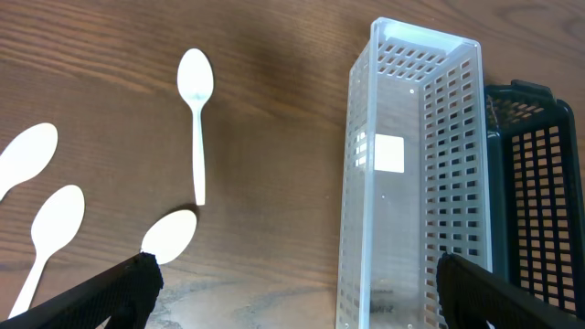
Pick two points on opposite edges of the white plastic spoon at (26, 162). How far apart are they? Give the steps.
Physical span ≈ 3.8 cm
Edge pixels: (8, 144), (37, 173)
Span in the image = √((37 − 8)² + (173 − 144)²) = 41 px
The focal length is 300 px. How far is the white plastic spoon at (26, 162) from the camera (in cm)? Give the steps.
Distance from the camera = focal length × physical span / span in the image = 300 × 3.8 / 41 = 27.8 cm
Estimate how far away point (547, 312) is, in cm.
6.0
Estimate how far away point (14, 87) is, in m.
0.290
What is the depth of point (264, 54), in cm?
35.9
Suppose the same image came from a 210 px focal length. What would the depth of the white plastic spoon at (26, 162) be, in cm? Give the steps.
Distance from the camera = focal length × physical span / span in the image = 210 × 3.8 / 41 = 19.5 cm
